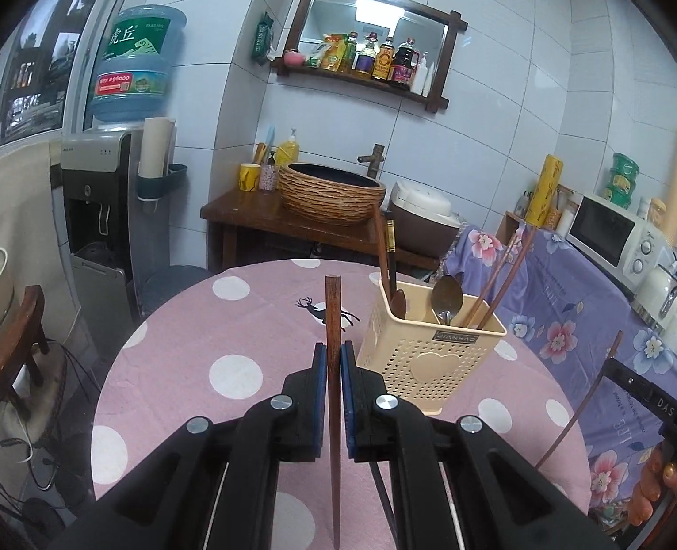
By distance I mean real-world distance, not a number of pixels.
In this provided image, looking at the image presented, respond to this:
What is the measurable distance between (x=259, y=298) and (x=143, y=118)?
2.280 feet

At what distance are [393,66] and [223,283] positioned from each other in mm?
1027

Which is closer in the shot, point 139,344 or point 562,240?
point 139,344

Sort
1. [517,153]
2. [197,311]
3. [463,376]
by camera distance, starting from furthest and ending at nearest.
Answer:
[517,153], [197,311], [463,376]

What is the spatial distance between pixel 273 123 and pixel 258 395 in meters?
1.14

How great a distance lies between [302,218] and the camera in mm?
864

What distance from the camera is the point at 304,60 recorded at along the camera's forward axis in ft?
2.78

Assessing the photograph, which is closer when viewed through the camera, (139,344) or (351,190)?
(139,344)

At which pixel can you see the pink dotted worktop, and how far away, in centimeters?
(227, 338), 35.9 centimeters

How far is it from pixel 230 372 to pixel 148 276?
735 mm

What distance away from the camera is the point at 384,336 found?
9.47 inches

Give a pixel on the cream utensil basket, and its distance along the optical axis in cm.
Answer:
[426,360], 25.5 cm

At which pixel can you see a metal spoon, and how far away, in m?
[446,296], 0.283 m

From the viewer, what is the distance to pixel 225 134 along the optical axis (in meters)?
0.78

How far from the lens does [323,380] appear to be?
9.3 centimetres

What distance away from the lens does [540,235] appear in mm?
925

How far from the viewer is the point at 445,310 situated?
0.953 feet

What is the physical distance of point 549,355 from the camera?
0.69 m

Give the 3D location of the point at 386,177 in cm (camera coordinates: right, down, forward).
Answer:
(21.8, -44.3, 117.1)

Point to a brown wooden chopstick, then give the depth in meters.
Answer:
(332, 320), 0.116 meters

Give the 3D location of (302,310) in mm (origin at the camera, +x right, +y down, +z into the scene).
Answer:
(-62, 61, 460)
